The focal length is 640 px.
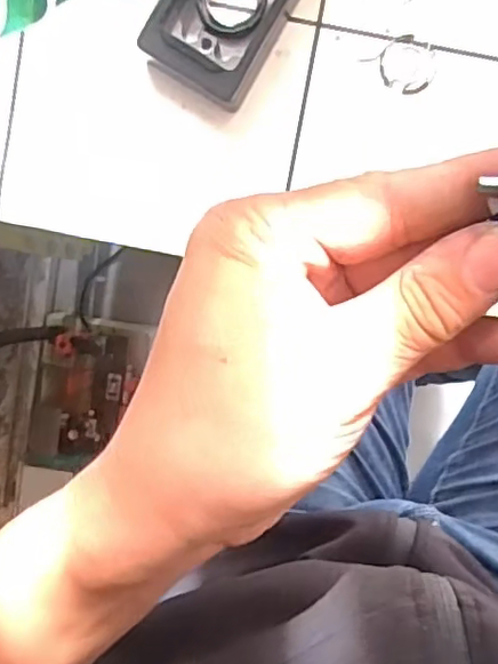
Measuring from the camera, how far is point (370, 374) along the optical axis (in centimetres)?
14.8

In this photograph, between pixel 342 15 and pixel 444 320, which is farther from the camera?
pixel 342 15

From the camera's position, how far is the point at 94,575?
168mm

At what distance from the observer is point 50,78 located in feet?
0.917

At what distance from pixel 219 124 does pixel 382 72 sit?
0.070 m

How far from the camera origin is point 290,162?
274 millimetres

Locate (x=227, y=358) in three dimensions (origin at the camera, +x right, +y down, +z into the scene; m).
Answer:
(-0.005, 0.006, 0.151)

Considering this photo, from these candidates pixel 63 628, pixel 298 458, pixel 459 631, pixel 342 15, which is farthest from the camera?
pixel 342 15

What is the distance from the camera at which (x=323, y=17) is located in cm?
27.0

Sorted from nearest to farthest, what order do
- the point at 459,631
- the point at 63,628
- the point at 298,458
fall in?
the point at 298,458, the point at 63,628, the point at 459,631

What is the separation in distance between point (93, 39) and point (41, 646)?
0.761 feet

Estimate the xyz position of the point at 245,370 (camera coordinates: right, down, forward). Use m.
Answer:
(-0.001, 0.009, 0.150)

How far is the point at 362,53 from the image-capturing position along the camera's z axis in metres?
0.270

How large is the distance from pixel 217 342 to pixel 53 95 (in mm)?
178

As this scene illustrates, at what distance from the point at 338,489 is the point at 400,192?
30.6 centimetres

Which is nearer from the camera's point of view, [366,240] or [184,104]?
[366,240]

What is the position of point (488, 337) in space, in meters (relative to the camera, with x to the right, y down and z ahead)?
(0.063, 0.002, 0.168)

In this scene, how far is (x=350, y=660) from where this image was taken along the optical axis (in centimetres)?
24.2

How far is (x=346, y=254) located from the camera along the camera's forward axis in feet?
0.525

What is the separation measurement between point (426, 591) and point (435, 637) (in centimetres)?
2.1

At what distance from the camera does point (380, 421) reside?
47.8cm

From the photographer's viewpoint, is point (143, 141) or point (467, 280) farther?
point (143, 141)

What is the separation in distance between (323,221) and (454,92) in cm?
14.6
